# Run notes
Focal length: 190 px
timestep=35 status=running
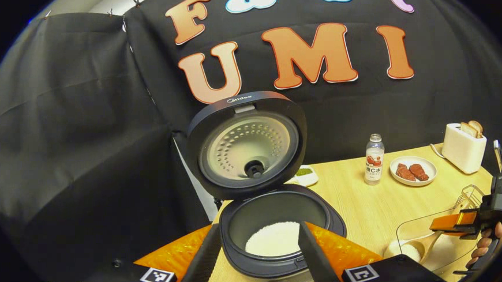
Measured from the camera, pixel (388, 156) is 662 mm away.
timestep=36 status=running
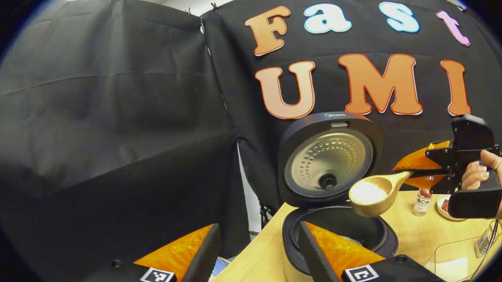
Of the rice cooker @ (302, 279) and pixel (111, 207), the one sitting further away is pixel (111, 207).
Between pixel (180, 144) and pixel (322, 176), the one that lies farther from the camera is pixel (180, 144).
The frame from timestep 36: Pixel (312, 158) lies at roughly 358 mm from the camera.
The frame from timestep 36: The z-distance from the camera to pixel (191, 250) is 92 mm.
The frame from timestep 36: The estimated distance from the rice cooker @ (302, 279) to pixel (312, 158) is 274 mm.
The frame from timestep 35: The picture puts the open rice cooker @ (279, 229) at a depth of 413 mm.
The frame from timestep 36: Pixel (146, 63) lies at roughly 649 mm from the camera.
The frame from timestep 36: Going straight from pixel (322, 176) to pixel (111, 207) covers 659 mm.
